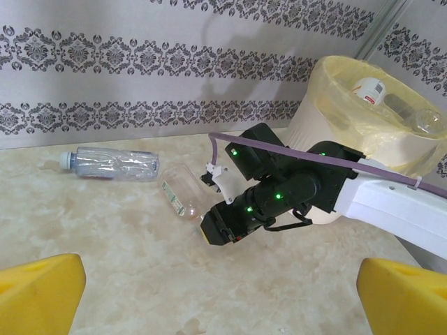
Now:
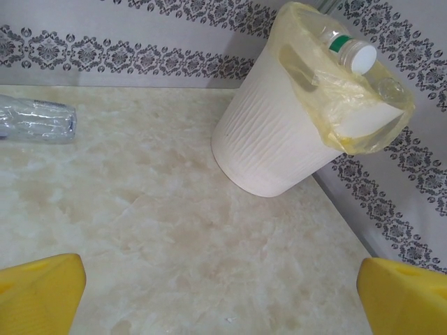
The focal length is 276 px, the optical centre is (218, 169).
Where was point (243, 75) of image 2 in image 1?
[293, 115]
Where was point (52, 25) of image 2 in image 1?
[143, 97]
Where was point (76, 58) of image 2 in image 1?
[158, 117]
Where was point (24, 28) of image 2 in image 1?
[126, 102]
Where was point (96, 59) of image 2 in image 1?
[171, 116]
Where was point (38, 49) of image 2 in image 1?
[134, 114]
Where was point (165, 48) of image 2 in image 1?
[224, 101]
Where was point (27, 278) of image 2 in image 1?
on the gripper
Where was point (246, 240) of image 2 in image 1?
[298, 262]
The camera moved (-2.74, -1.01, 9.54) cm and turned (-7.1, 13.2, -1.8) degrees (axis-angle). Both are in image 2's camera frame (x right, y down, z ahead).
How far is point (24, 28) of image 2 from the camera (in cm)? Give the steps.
Match in image 1: (126, 102)
Lens distortion: small
Without the rotation = (126, 102) rotated by (7.1, -13.2, 1.8) degrees = (45, 50)
Shift in y = 50 - 28 = 22 px
Pixels from centre = 50 - 169 = -119 px
Depth = (focal length * move down - pixels from centre * move ahead) / shift = (276 * (-1.01) - (-119) * 9.54) / 22 = (-278.76 - (-1135.26)) / 22 = 856.5 / 22 = 38.9 cm
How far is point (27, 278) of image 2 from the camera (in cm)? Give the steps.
Match in image 1: it moves with the camera, so can't triangulate
Depth by eye: about 7.1 cm
